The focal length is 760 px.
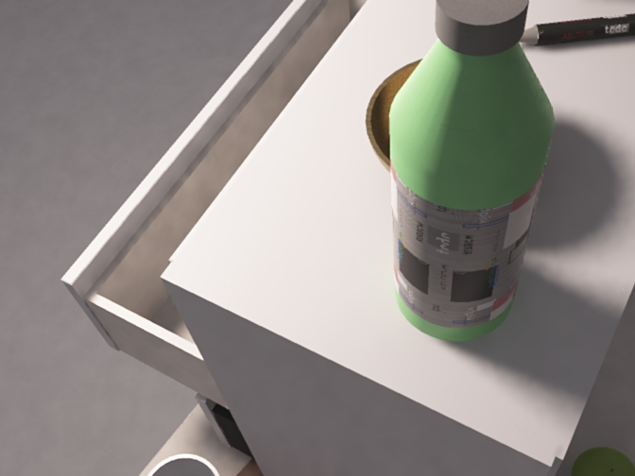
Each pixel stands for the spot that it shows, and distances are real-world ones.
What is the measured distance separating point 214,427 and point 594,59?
1.640ft

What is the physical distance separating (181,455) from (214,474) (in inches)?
1.39

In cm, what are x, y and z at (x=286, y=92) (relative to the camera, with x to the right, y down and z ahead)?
(-3.3, -15.7, 81.5)

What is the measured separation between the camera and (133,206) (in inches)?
25.98

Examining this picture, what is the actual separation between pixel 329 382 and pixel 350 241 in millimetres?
79

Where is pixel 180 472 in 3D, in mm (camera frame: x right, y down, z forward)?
(-132, 227, 729)

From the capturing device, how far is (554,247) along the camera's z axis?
1.361 ft

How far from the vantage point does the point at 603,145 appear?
45.0 cm

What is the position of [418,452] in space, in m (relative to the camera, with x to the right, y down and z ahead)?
(0.057, 0.123, 0.434)

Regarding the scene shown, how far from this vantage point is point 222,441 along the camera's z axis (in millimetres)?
804

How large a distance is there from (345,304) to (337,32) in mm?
538

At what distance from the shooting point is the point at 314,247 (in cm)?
43.0

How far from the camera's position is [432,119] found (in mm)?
275

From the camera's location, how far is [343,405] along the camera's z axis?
0.438 m

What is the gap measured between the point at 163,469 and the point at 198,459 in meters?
0.037

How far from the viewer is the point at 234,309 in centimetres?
41.2

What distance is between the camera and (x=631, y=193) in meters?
0.430

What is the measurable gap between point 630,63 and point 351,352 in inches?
10.41
